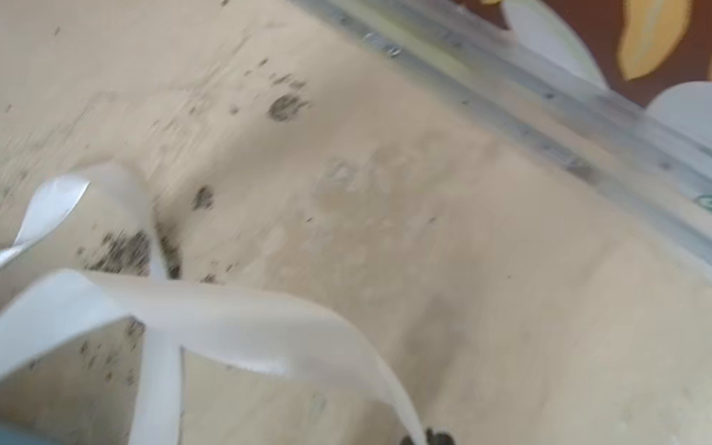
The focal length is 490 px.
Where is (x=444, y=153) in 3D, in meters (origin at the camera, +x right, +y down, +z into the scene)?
(0.043, -0.031, 0.224)

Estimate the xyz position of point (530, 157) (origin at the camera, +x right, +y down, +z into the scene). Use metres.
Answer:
(0.080, -0.028, 0.211)

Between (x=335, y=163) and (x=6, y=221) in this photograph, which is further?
(x=6, y=221)

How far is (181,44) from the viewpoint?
0.985 feet

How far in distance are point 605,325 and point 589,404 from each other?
0.028 m

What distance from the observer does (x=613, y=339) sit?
0.590 ft

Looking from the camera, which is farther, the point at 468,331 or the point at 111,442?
the point at 111,442

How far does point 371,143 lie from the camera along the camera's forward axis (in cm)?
23.8

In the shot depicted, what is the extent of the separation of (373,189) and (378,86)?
0.053 meters

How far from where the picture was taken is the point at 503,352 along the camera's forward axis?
0.192 m

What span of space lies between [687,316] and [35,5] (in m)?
0.424

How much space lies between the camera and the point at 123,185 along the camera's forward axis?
0.281m

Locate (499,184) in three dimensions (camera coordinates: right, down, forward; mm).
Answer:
(65, -16, 211)

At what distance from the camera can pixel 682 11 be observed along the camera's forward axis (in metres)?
0.171

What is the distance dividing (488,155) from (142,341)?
0.179 metres

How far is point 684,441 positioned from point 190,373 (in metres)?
0.199

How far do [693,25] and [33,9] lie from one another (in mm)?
398

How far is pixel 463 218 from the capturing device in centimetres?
21.2

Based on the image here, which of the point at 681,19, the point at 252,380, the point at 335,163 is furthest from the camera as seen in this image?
the point at 335,163

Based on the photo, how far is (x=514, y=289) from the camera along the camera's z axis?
0.197 m

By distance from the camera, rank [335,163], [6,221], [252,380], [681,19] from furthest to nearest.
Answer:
[6,221], [335,163], [252,380], [681,19]

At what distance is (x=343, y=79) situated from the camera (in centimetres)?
25.5
